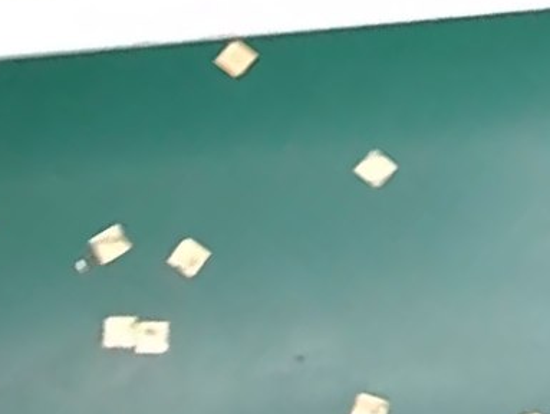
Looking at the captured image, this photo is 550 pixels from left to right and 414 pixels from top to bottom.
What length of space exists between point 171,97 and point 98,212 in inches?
2.90

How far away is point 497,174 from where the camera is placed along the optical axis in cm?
47.3

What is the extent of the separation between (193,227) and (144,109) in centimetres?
7.1

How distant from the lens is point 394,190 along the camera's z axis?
47.7 cm

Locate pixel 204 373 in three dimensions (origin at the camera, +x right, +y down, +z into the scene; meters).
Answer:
(-0.036, 0.086, 0.468)

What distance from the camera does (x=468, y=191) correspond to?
47.3 centimetres

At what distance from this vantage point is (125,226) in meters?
0.48

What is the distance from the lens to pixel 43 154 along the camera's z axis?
49.6cm

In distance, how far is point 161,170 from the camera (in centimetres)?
48.9

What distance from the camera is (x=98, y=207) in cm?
48.5

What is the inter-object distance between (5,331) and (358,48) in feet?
0.79

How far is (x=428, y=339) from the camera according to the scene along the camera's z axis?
0.47 metres

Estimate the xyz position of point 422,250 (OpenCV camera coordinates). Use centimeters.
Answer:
(7.8, 2.3, 47.3)

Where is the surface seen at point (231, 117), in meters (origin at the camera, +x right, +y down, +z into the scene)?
(-0.023, -0.048, 0.494)

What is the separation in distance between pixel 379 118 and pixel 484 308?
0.377 feet

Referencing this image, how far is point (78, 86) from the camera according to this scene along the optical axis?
506 millimetres

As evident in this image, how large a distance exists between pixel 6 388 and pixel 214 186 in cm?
14.8

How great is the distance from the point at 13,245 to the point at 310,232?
6.15 inches
